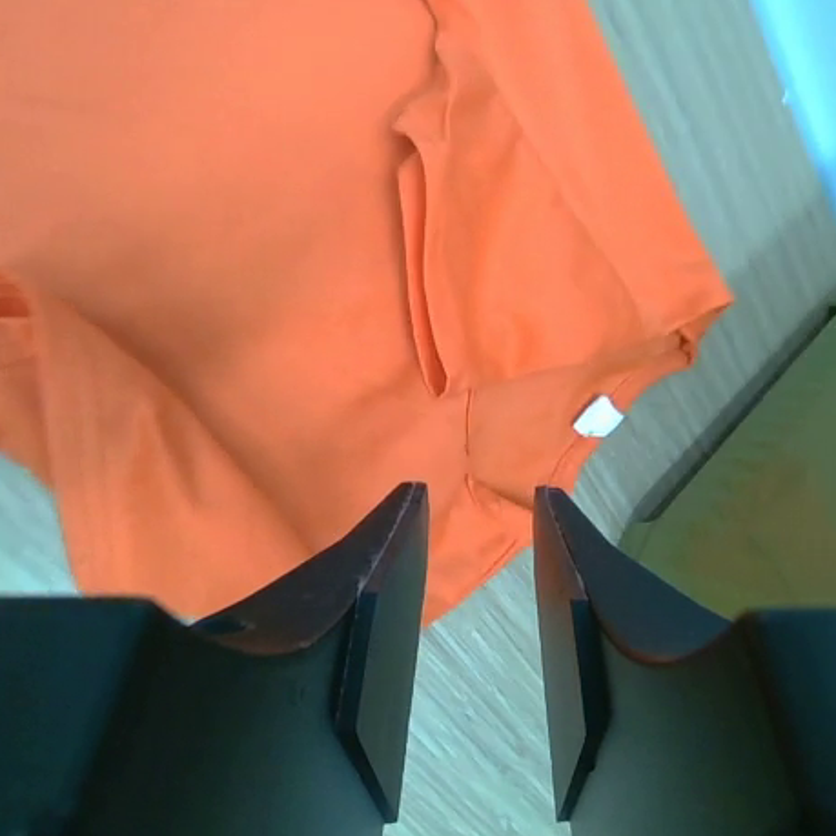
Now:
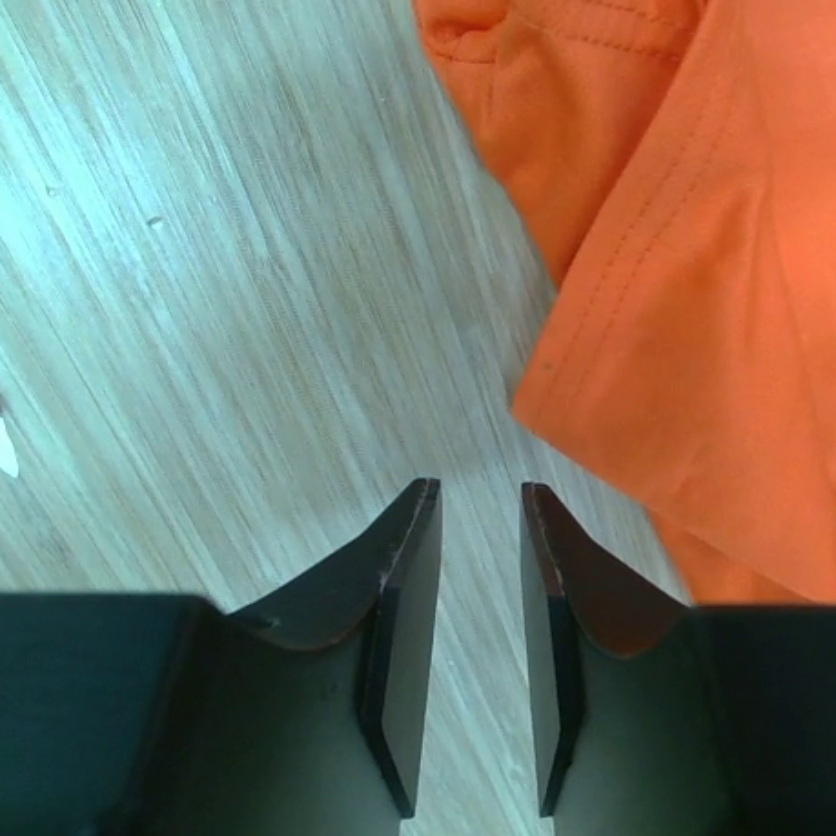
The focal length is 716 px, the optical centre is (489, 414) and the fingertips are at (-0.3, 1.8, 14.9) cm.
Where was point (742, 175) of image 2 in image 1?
[129, 408]
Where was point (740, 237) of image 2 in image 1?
[153, 443]
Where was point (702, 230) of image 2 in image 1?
[127, 448]
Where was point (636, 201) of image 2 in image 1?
[74, 447]
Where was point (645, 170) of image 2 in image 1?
[63, 431]
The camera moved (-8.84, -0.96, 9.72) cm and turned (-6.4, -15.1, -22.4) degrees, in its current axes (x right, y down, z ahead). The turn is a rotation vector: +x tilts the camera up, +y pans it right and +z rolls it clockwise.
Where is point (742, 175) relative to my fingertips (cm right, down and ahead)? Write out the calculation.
In image 1: (129, 408)
Lens distortion: small
Corrected for the turn = (129, 408) rotated by (6.4, 15.1, 22.4) degrees = (376, 240)
Disparity in x = 376 − 742 = -366 px
Pixels from centre = 376 − 489 = -113 px
Depth = (focal length × move right − pixels from centre × move ahead) ÷ disparity = (716 × (-8.84) − (-113) × 9.72) ÷ (-366) = (-6329.44 − (-1098.36)) ÷ (-366) = -5231.08 ÷ (-366) = 14.3 cm
Right of the camera = (x − centre x) × depth ÷ focal length = (742 − 489) × 14.3 ÷ 716 = 5.1 cm
Down from the camera = (y − centre y) × depth ÷ focal length = (175 − 414) × 14.3 ÷ 716 = -4.8 cm
Offset = (right, down, depth) − fingertips = (5.1, -4.8, 14.3) − (-0.3, 1.8, 14.9) = (5.4, -6.6, -0.6) cm
Between the fingers? no
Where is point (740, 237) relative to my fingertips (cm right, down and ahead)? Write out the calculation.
In image 1: (153, 443)
Lens distortion: small
Corrected for the turn = (153, 443) rotated by (6.4, 15.1, 22.4) degrees = (384, 279)
Disparity in x = 384 − 740 = -356 px
Pixels from centre = 384 − 489 = -105 px
Depth = (focal length × move right − pixels from centre × move ahead) ÷ disparity = (716 × (-8.84) − (-105) × 9.72) ÷ (-356) = (-6329.44 − (-1020.6)) ÷ (-356) = -5308.84 ÷ (-356) = 14.9 cm
Right of the camera = (x − centre x) × depth ÷ focal length = (740 − 489) × 14.9 ÷ 716 = 5.2 cm
Down from the camera = (y − centre y) × depth ÷ focal length = (237 − 414) × 14.9 ÷ 716 = -3.7 cm
Offset = (right, down, depth) − fingertips = (5.2, -3.7, 14.9) − (-0.3, 1.8, 14.9) = (5.5, -5.5, 0.0) cm
Between the fingers? no
